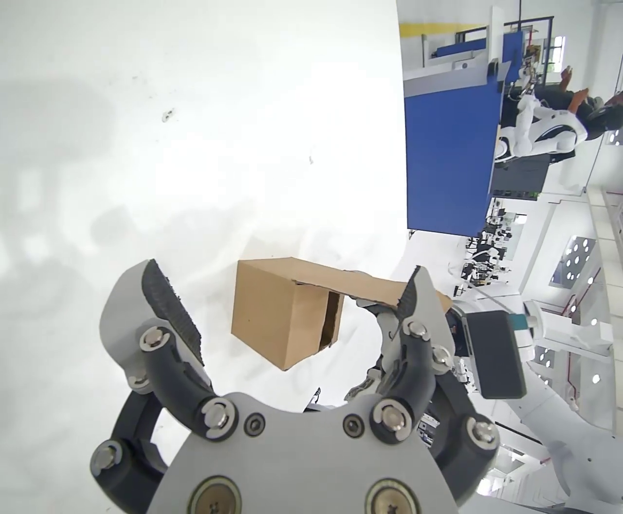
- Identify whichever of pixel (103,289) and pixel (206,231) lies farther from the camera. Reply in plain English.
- Pixel (206,231) is the farther one.
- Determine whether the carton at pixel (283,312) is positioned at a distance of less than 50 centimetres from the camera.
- yes
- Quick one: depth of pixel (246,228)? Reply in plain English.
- It's about 23 centimetres away.
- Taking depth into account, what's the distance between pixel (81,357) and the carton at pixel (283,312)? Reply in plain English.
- That's roughly 14 centimetres.
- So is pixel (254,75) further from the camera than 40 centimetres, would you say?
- no
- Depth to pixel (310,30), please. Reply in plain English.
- About 23 centimetres.
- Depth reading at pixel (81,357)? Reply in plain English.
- Depth: 15 centimetres.
